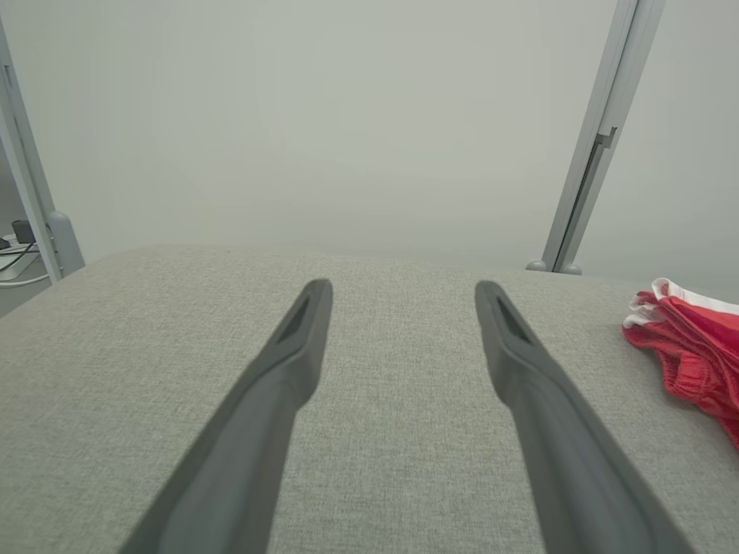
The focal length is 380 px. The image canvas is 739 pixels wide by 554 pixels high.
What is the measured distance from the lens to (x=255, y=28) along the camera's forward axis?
0.595 metres

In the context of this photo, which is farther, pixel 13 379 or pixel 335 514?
pixel 13 379

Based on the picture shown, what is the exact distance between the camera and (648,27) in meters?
0.499

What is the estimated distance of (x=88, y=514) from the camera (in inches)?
7.57

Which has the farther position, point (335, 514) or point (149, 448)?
point (149, 448)

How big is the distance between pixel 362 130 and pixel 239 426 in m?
0.644

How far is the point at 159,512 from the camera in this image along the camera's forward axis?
0.184 ft

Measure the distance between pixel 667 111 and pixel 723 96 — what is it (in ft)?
0.292

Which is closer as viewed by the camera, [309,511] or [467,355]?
[309,511]

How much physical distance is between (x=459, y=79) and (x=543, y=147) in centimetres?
18.2

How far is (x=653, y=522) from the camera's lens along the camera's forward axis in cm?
4.6

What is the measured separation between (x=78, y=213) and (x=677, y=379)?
3.334 ft

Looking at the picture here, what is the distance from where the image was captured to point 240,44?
610 mm

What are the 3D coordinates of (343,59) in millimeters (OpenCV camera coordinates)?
(-40, -346, 597)

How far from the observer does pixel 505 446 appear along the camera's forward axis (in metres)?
0.217

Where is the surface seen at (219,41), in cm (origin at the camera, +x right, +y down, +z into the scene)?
(-23.8, -37.4, 61.3)

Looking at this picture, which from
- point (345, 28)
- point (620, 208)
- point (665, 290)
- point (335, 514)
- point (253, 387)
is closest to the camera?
point (253, 387)

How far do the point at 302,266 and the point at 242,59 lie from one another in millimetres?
418

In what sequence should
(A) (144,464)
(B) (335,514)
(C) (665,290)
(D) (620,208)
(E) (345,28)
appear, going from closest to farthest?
1. (B) (335,514)
2. (A) (144,464)
3. (C) (665,290)
4. (E) (345,28)
5. (D) (620,208)

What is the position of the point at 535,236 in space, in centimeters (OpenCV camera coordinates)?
(31.8, -7.7, 69.5)

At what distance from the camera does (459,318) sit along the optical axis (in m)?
0.326

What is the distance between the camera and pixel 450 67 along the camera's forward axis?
1.889 feet

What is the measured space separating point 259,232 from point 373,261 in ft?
1.370
